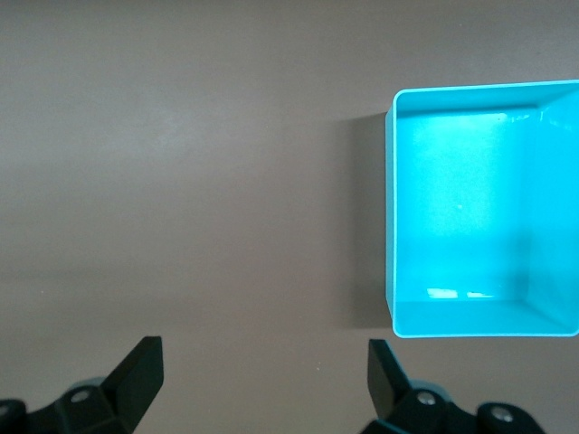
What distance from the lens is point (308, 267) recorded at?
56.3 cm

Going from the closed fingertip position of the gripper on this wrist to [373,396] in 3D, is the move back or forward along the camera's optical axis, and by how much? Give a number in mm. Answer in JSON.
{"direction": "back", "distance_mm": 27}

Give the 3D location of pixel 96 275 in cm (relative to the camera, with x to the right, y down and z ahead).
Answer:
(-33.1, 9.7, 59.0)

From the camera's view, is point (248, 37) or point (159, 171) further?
point (159, 171)

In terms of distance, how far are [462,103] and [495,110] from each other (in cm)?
6.6

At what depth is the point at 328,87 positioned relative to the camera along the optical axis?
1.705 ft

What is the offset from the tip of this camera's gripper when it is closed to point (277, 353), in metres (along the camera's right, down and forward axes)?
(-0.014, 0.169, 0.426)

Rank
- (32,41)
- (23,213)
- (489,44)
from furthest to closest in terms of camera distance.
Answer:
(23,213)
(32,41)
(489,44)

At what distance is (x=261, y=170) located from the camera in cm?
54.5

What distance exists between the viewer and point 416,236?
0.544 metres

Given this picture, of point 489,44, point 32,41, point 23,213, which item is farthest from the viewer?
point 23,213

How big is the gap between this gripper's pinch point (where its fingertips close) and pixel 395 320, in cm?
34.8

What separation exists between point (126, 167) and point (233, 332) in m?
0.322

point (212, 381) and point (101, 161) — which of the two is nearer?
point (101, 161)

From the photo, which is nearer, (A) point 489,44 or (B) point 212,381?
(A) point 489,44

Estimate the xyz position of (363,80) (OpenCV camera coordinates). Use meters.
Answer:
(0.106, -0.203, 0.515)

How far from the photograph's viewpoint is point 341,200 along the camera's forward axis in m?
0.544

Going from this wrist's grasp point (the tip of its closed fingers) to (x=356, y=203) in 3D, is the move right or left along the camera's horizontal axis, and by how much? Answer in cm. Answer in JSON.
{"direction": "right", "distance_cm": 11.2}

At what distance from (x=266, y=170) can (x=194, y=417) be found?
17.95 inches

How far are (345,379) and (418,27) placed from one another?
1.842ft

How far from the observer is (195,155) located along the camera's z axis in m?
0.548

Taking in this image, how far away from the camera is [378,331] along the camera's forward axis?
0.571 m

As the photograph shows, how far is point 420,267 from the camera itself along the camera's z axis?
55.1cm

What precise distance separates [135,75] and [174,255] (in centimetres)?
28.8

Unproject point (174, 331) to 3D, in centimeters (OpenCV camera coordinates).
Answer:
(-20.1, 19.3, 59.6)

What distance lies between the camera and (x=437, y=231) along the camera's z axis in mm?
540

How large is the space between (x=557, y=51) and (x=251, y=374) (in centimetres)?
68.1
